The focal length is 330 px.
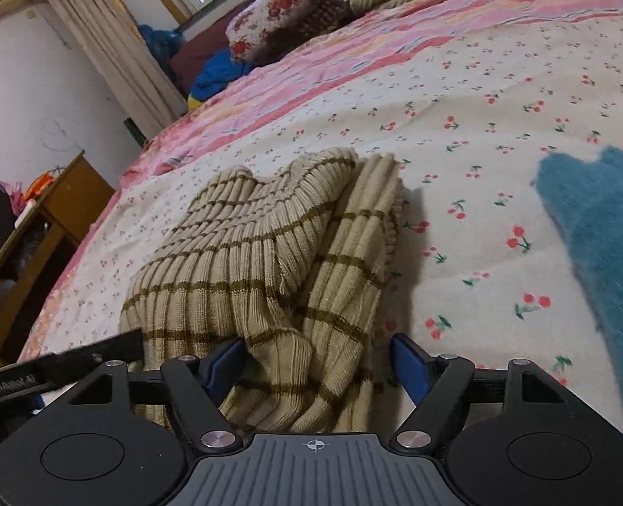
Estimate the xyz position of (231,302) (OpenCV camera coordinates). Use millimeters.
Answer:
(-37, 23, 147)

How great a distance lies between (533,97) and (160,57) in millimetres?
2349

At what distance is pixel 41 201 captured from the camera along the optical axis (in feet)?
3.396

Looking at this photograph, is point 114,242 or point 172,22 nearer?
point 114,242

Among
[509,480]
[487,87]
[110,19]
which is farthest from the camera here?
[110,19]

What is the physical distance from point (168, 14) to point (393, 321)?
2.485m

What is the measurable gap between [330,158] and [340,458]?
157mm

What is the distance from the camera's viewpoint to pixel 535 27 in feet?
0.979

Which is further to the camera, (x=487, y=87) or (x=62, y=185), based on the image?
(x=62, y=185)

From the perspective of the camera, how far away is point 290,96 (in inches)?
20.72

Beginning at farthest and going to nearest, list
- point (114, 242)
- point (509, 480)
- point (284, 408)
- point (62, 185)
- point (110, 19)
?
point (110, 19), point (62, 185), point (114, 242), point (284, 408), point (509, 480)

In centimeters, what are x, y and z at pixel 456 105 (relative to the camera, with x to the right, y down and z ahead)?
(12.7, -13.1, 25.2)

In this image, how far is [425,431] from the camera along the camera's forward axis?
0.057 meters

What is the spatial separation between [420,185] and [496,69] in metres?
0.197

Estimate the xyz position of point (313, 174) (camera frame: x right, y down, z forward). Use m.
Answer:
(0.001, -0.042, 0.174)

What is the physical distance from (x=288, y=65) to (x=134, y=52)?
1.703 meters

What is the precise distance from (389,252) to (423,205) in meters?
0.053

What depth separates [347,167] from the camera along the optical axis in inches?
6.99

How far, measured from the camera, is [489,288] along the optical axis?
142 millimetres

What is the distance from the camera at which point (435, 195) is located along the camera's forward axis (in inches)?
8.08

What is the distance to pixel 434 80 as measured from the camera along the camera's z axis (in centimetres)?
31.7

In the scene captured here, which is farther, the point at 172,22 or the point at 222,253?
the point at 172,22

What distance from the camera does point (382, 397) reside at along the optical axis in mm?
134
